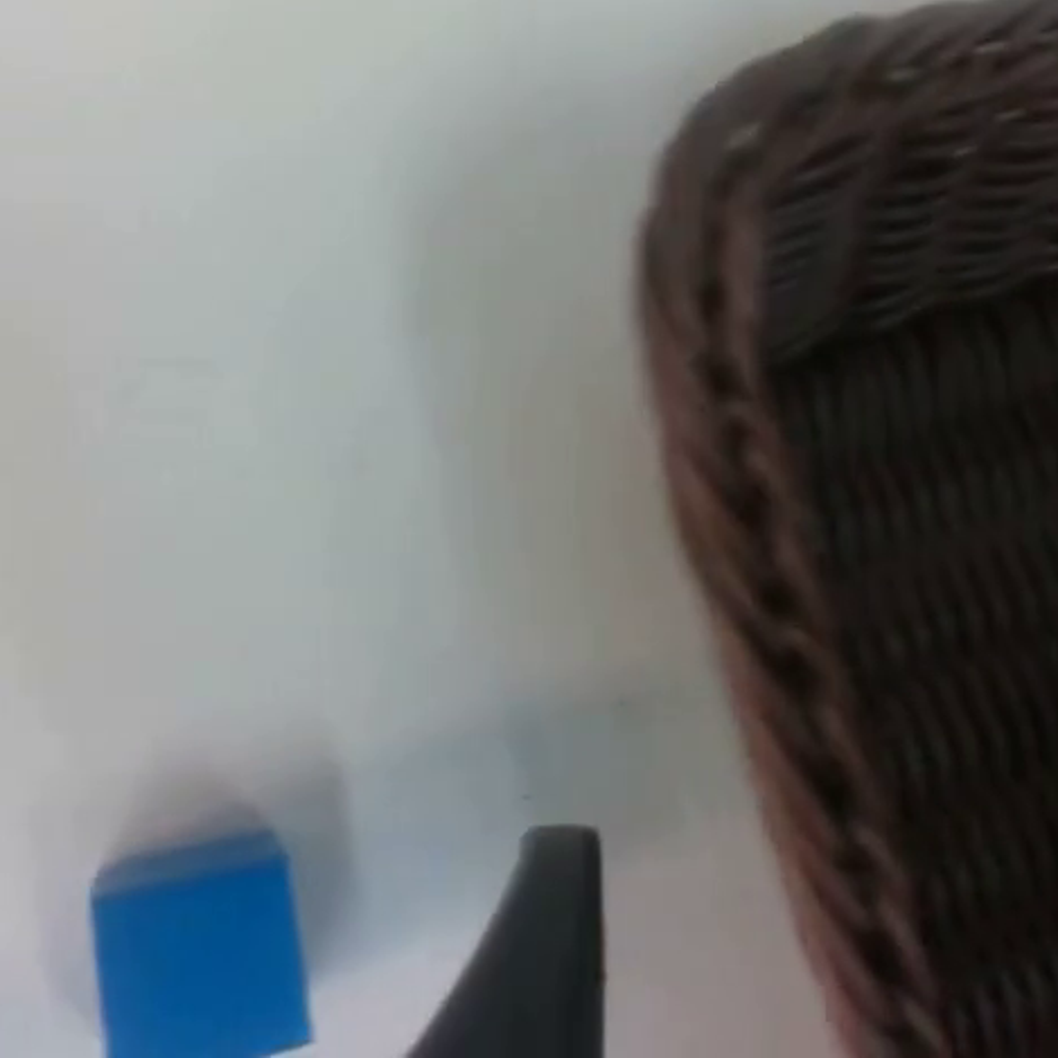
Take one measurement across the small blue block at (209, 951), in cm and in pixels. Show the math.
Actual size: about 2.9 cm
Opposite edges: (98, 965), (298, 940)
Apparent size = sqrt((298 - 98)^2 + (965 - 940)^2) = 202 px
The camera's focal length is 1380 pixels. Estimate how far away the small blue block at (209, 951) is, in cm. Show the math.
Distance from the camera = focal length * actual size / apparent size = 1380 * 2.9 / 202 = 19.8 cm
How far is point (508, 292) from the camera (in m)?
0.254
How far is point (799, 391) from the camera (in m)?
0.252
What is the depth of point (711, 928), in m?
0.252
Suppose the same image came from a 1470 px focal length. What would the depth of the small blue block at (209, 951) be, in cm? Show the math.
Distance from the camera = focal length * actual size / apparent size = 1470 * 2.9 / 202 = 21.1 cm
